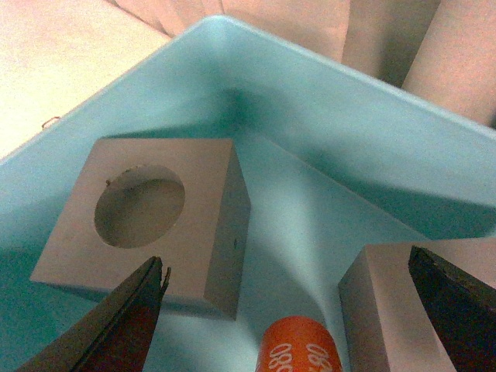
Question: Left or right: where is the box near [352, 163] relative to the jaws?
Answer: right

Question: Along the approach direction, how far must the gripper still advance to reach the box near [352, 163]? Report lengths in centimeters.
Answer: about 13.4 cm

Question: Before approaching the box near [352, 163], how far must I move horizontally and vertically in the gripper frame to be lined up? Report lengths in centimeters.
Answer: right by 6.9 cm, down by 2.8 cm

